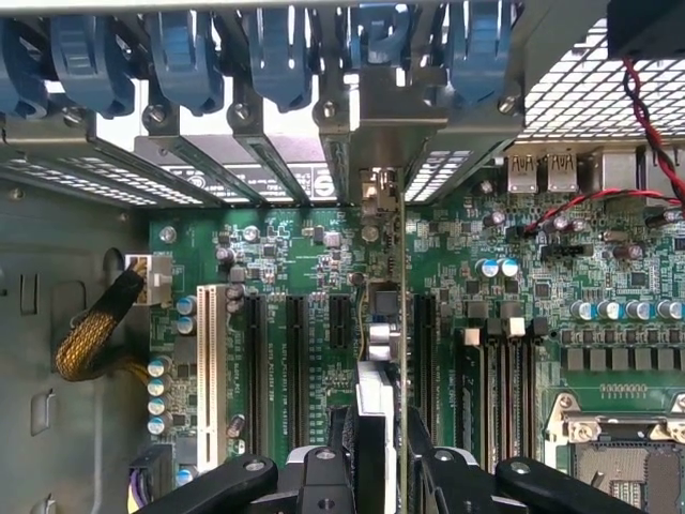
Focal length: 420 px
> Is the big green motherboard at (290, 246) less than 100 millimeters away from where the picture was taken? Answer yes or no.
no
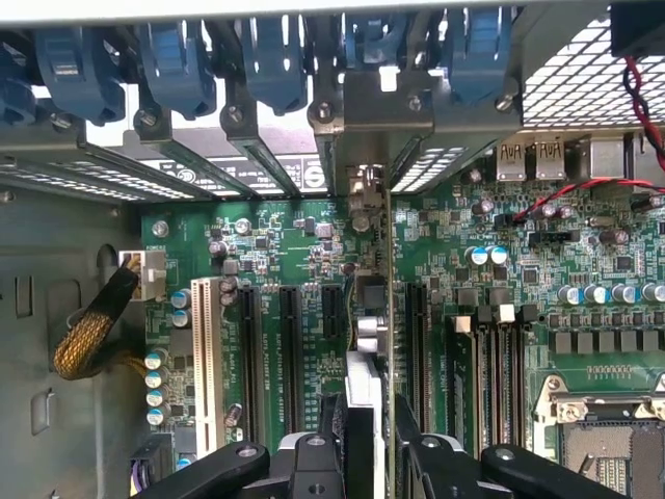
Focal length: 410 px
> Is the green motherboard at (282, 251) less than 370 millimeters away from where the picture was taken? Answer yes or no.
yes
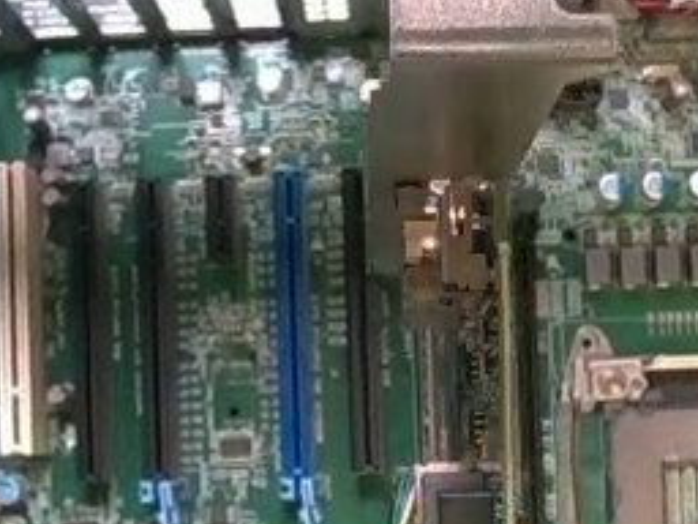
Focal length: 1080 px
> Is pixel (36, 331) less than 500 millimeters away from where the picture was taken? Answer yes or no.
yes
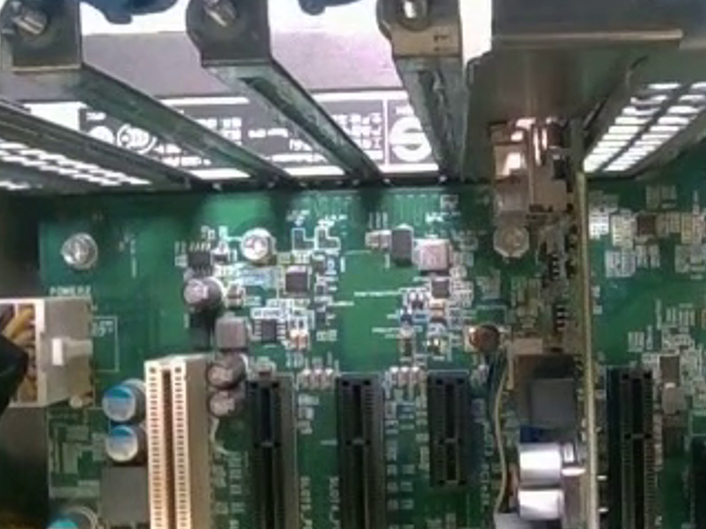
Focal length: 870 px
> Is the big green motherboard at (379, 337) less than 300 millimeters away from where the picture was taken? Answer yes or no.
yes
